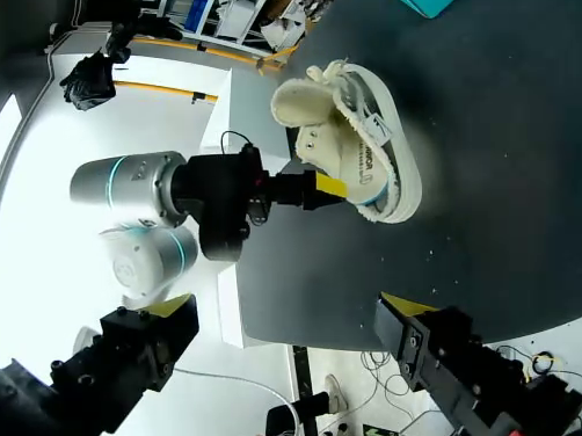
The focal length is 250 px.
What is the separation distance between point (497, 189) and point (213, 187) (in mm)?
280

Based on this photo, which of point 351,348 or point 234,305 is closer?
point 351,348

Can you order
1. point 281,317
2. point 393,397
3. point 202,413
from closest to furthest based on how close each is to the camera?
point 281,317, point 393,397, point 202,413

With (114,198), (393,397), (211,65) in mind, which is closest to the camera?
(114,198)

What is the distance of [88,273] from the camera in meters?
1.069

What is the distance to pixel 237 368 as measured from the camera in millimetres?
1366

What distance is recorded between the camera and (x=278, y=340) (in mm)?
507

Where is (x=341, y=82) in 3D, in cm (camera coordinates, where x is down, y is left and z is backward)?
(-17.2, -6.5, -27.3)

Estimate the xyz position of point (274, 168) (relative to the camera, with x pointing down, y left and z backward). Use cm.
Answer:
(-11.0, 3.8, -54.0)

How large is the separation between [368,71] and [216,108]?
0.532 meters

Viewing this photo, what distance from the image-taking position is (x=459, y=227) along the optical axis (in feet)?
0.667

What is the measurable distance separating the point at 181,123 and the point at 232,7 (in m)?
1.104

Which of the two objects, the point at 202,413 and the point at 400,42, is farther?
the point at 202,413

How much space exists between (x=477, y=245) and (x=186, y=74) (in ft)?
7.451

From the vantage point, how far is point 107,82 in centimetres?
94.3

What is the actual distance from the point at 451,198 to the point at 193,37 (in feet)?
8.158

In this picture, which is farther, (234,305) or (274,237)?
(234,305)

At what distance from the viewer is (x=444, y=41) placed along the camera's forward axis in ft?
0.651

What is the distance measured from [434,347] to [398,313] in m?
0.027

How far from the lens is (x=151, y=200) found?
0.236 m

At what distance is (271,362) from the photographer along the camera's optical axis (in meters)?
1.490

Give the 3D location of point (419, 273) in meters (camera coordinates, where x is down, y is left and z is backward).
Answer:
(0.062, -0.143, -0.241)

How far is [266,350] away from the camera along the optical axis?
150.4 cm
